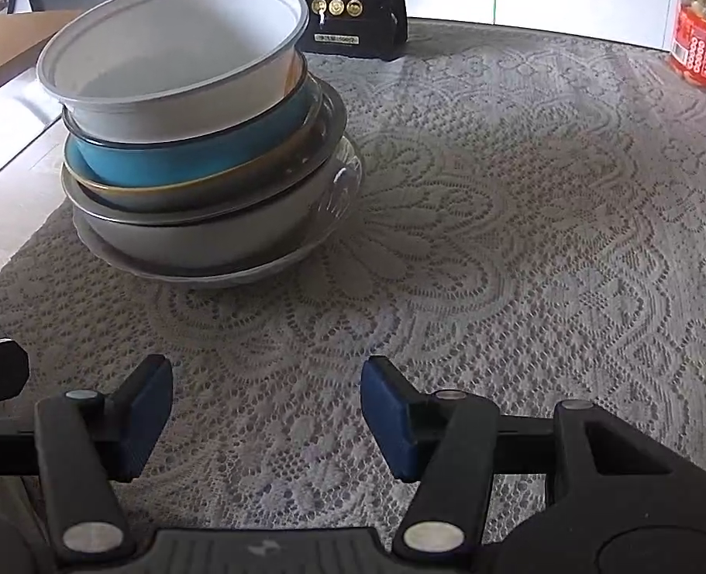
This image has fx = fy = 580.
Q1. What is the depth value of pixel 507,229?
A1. 37.6 cm.

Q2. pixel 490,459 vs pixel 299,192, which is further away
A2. Pixel 299,192.

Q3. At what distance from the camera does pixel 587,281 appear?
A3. 34.2 cm.

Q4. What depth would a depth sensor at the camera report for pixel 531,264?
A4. 35.4 cm.

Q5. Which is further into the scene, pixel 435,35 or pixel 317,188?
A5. Pixel 435,35.

